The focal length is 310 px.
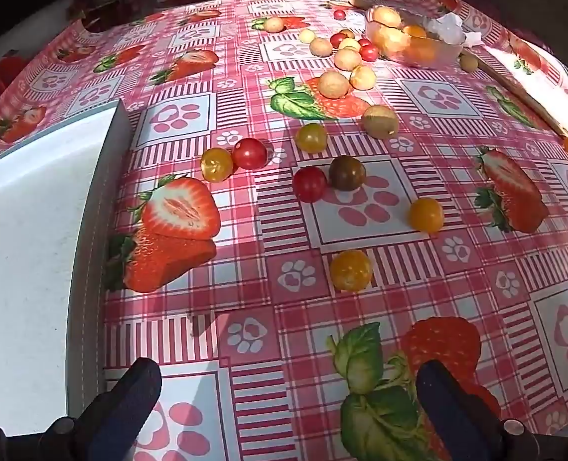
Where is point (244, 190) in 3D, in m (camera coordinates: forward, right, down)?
(0.195, -0.025, -0.026)

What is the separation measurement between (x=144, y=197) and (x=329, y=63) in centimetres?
23.7

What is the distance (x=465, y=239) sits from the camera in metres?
0.168

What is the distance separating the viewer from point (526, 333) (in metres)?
0.131

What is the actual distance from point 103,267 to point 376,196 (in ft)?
0.571

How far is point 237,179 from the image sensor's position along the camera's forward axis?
0.201 meters

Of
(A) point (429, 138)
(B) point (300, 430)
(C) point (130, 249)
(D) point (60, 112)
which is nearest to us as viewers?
(B) point (300, 430)

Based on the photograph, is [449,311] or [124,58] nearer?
[449,311]

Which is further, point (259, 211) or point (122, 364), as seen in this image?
point (259, 211)

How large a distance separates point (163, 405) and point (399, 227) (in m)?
0.162

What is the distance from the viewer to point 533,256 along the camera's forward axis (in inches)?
6.26

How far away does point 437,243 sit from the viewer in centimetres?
16.7

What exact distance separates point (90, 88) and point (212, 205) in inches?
12.50

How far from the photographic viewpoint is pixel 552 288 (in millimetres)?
145

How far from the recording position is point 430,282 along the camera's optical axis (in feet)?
0.505

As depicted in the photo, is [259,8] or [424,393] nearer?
[424,393]

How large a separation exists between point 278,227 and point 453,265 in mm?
105

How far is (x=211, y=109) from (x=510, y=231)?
0.256 meters

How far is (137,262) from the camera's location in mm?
168

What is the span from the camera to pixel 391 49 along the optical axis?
0.283 m

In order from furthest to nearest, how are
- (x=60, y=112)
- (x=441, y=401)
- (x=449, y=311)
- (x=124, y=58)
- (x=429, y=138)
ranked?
(x=124, y=58) > (x=60, y=112) > (x=429, y=138) > (x=449, y=311) > (x=441, y=401)

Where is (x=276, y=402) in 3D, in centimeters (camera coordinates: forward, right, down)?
(12.3, -0.4, 7.7)

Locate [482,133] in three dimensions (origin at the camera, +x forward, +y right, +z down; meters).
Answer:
(0.230, 0.179, -0.096)
